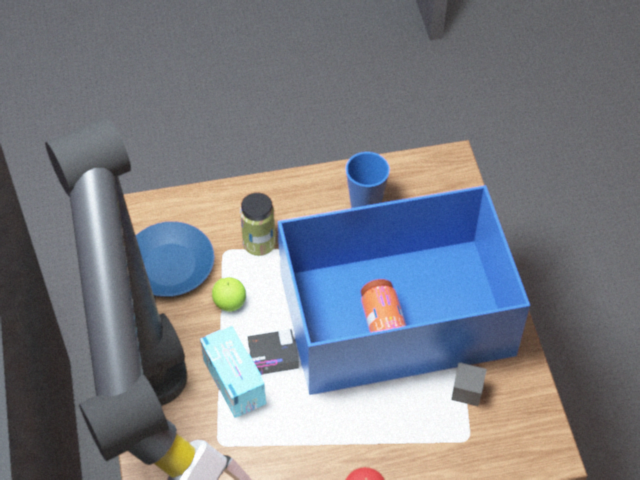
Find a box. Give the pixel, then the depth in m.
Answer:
(233, 371), 2.136 m

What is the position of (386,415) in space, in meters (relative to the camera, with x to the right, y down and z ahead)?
(0.115, 0.304, 2.175)

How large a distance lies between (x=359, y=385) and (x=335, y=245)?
0.868 ft

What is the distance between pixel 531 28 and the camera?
139.93 inches

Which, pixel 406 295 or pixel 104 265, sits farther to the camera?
pixel 406 295

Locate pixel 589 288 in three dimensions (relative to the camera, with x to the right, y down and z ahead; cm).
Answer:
(65.5, 11.8, 305.0)

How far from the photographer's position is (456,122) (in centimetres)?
335.2

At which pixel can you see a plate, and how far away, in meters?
(175, 257), 2.359 meters

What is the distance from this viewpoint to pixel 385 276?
233.7 cm

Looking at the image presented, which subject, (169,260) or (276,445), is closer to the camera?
(276,445)

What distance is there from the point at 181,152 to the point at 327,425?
130.8cm

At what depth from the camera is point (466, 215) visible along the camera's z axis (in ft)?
7.569

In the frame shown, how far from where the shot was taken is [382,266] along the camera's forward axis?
2.350 metres

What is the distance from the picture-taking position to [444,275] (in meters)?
2.339

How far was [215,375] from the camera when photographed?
7.130ft

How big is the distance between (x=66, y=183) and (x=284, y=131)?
155.6 centimetres

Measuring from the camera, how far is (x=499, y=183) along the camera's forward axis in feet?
10.611

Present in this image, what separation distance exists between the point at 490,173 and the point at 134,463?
4.817ft

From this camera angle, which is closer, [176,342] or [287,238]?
[176,342]
